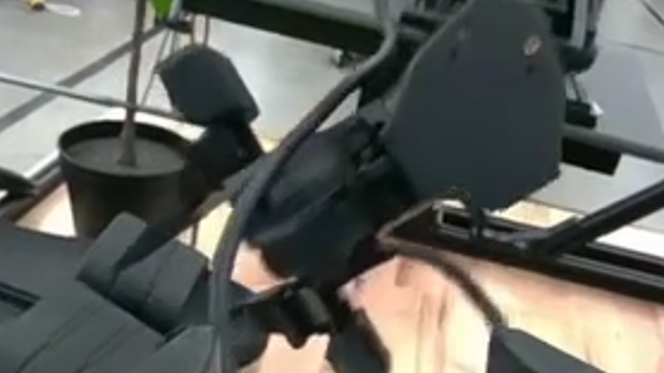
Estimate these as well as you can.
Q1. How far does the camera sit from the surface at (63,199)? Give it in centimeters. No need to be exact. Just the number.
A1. 86

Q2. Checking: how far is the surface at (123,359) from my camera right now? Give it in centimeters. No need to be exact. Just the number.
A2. 48

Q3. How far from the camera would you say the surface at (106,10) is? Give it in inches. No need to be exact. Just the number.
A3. 152

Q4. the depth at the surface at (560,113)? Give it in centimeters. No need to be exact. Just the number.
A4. 26

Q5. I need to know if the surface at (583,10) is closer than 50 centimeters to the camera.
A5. Yep.

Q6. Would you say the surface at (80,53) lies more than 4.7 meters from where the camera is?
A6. Nope.

